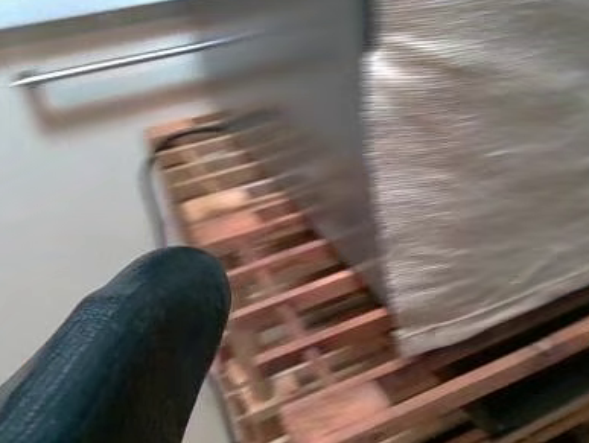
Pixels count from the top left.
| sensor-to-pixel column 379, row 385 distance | 33.0 cm |
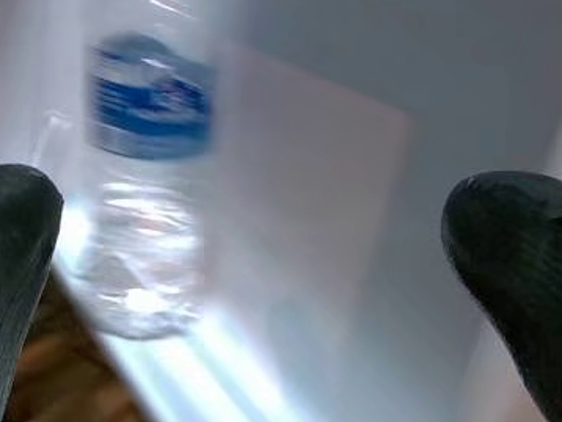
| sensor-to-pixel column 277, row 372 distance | 29.4 cm |
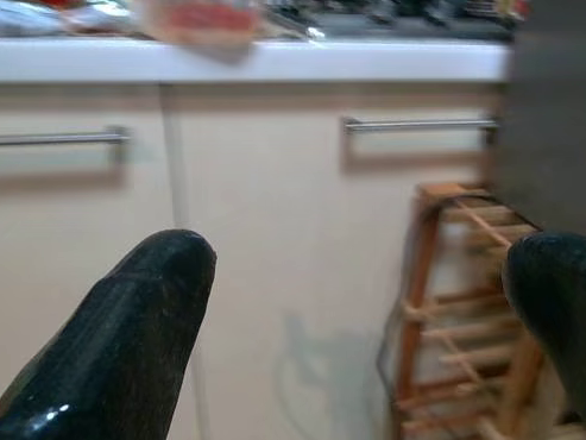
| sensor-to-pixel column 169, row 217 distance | 55.1 cm |
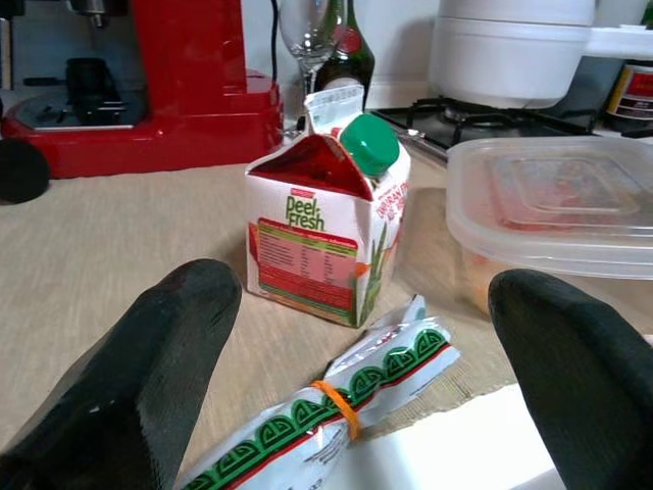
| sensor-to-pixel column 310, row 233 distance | 19.9 cm |
